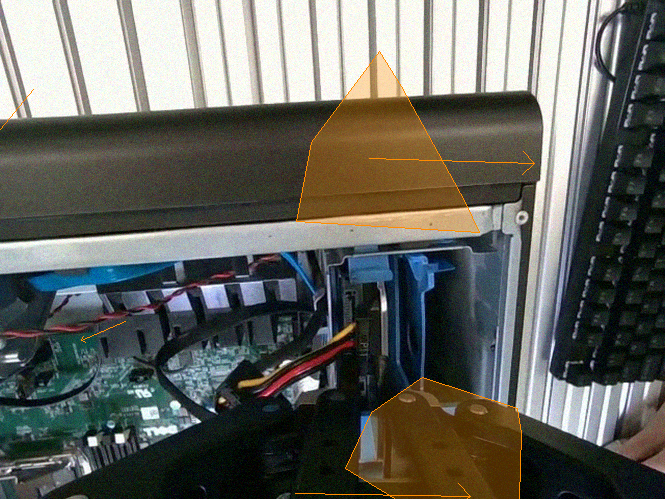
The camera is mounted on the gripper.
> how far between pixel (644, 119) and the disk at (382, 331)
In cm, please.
25.6
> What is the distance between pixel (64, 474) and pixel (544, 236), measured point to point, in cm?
45.1
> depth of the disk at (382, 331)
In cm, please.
17.8
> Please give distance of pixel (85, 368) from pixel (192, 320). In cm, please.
15.3
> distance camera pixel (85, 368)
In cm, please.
31.8
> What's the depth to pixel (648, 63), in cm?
27.6
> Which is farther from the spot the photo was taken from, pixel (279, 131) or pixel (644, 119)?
pixel (644, 119)
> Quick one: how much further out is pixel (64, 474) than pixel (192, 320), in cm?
10.9
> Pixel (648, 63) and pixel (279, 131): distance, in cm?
28.7
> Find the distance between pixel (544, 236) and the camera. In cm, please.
34.4
